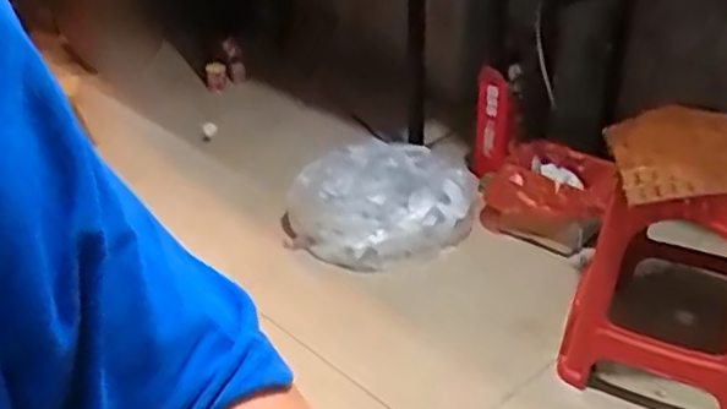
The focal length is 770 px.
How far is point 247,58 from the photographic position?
2.440m

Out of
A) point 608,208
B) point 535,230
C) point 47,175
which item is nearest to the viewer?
point 47,175

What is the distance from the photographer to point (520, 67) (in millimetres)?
1708

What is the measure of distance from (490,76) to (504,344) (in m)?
0.626

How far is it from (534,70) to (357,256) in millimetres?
543

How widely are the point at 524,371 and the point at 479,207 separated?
0.411 m

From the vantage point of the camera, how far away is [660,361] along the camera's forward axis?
4.220 ft

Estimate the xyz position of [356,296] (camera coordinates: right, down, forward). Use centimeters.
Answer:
(-1.4, 18.8, 157.1)

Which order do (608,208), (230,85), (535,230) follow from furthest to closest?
1. (230,85)
2. (535,230)
3. (608,208)

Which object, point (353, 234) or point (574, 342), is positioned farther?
point (353, 234)

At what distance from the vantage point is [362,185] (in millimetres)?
1694

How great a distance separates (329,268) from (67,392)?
142.0cm

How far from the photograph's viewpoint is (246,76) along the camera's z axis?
2468 mm

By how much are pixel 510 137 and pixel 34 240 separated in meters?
1.668

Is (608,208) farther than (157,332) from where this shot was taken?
Yes

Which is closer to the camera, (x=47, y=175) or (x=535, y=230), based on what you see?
(x=47, y=175)

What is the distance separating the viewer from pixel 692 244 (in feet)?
4.974

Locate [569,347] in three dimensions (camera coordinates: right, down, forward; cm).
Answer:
(37.1, 25.7, 139.3)

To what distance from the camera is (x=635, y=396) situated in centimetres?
133.6

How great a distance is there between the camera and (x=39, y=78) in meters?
0.232

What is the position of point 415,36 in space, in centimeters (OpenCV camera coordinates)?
(12.3, -39.9, 183.4)

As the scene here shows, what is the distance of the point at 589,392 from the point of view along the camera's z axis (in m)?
1.377

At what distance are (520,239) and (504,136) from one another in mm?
262
